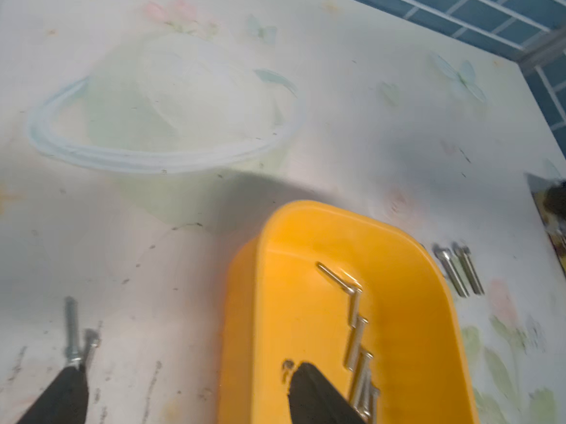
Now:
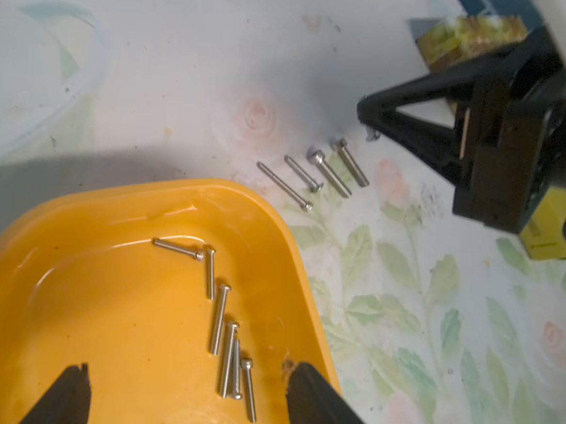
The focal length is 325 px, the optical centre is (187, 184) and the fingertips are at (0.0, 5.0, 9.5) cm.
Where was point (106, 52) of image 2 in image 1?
[301, 117]
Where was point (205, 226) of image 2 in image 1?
[360, 268]
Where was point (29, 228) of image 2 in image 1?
[285, 215]
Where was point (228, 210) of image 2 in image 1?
[393, 260]
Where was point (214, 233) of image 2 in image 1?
[364, 277]
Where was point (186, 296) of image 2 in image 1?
[334, 315]
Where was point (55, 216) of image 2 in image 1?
[301, 212]
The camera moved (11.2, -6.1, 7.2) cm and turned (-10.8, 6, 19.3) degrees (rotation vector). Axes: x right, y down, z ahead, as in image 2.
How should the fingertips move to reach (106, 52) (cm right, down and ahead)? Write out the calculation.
Match in image 1: (301, 117)
Lens distortion: small
Corrected for the turn = (301, 117) rotated by (10.8, -6, -19.3) degrees = (231, 23)
Disparity in x = 231 − 106 = 125 px
Pixels from centre = 231 − 187 = 44 px
Depth = (focal length × move right − pixels from centre × move ahead) / disparity = (325 × 11.2 − 44 × 7.2) / 125 = (3640 − 316.8) / 125 = 3323.2 / 125 = 26.6 cm
Right of the camera ≈ -6.7 cm
Down from the camera ≈ -10.1 cm
From the fingertips = (right, down, depth) − fingertips = (-6.7, -10.1, 26.6) − (0.0, 5.0, 9.5) = (-6.7, -15.1, 17.1) cm
Between the fingers? no
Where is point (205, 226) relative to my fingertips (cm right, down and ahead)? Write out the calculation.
Match in image 1: (360, 268)
Lens distortion: small
Corrected for the turn = (360, 268) rotated by (10.8, -6, -19.3) degrees = (324, 152)
Disparity in x = 324 − 205 = 119 px
Pixels from centre = 324 − 187 = 137 px
Depth = (focal length × move right − pixels from centre × move ahead) / disparity = (325 × 11.2 − 137 × 7.2) / 119 = (3640 − 986.4) / 119 = 2653.6 / 119 = 22.3 cm
Right of the camera ≈ 1.2 cm
Down from the camera ≈ 2.7 cm
From the fingertips = (right, down, depth) − fingertips = (1.2, 2.7, 22.3) − (0.0, 5.0, 9.5) = (1.2, -2.3, 12.8) cm
Between the fingers? no
